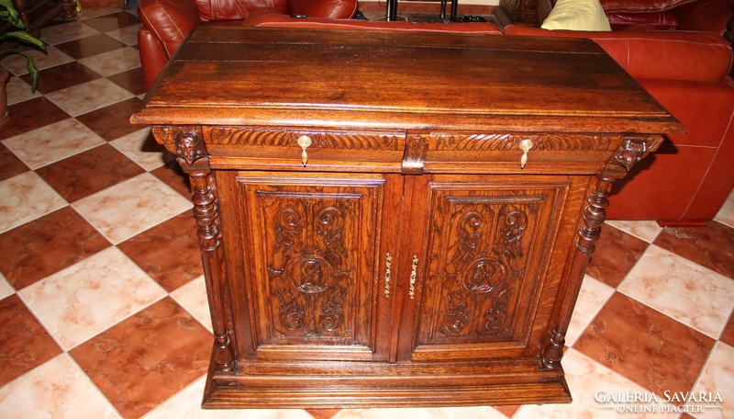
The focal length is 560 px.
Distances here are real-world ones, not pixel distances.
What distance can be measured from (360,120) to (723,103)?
1.64 metres

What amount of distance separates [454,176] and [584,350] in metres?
1.02

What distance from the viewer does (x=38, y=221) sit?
2535mm

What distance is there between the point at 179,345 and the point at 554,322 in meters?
1.28

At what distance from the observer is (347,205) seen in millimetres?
1461

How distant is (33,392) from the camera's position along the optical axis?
1806 millimetres

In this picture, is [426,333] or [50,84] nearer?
[426,333]

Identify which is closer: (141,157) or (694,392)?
(694,392)

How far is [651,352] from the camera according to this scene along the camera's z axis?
2.04 meters

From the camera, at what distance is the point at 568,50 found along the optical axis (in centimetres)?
168

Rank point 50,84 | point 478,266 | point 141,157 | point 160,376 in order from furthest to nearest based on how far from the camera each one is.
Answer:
point 50,84, point 141,157, point 160,376, point 478,266

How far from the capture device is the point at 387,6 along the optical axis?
4461 mm

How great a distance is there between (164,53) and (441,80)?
187 cm

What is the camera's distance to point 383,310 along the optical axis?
5.41ft

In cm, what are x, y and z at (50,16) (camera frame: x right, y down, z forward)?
(-252, -154, 446)

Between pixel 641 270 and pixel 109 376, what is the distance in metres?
2.12

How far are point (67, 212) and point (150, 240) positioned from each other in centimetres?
48

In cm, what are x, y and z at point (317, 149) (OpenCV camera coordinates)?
(-12, -14, 134)

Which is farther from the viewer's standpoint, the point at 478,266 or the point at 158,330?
the point at 158,330

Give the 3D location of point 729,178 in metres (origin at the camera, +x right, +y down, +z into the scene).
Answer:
(1.57, -0.13, 2.43)

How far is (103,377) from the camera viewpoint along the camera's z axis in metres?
1.86

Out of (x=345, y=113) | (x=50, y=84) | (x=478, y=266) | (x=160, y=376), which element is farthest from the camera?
(x=50, y=84)

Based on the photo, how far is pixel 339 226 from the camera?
1492 mm
